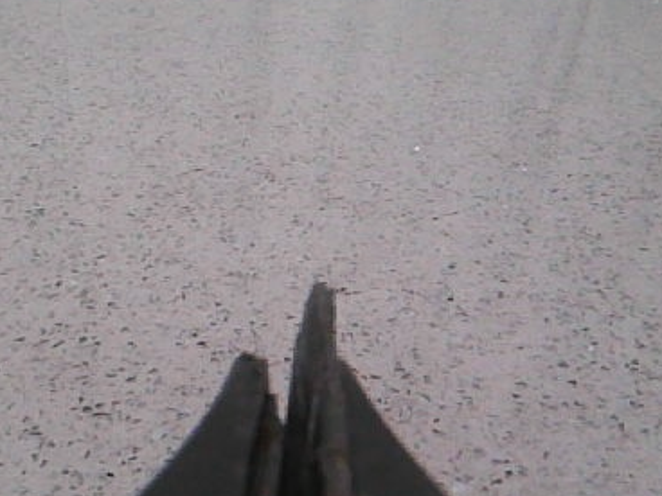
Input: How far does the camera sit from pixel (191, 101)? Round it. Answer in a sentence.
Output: Pixel (191, 101) lies at roughly 41 cm from the camera.
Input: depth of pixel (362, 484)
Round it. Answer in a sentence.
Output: The estimated depth of pixel (362, 484) from the camera is 8 cm.
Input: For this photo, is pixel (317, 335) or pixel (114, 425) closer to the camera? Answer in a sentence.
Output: Measured from the camera, the closer of pixel (317, 335) and pixel (114, 425) is pixel (317, 335).
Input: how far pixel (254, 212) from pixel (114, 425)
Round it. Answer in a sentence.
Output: From pixel (254, 212) to pixel (114, 425) it is 12 cm.
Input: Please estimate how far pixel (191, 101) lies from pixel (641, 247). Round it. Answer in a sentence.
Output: The estimated distance from pixel (641, 247) to pixel (191, 101) is 21 cm.
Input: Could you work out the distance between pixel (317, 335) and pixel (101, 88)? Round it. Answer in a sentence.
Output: Measured in 3D, the distance from pixel (317, 335) to pixel (101, 88) is 32 cm.
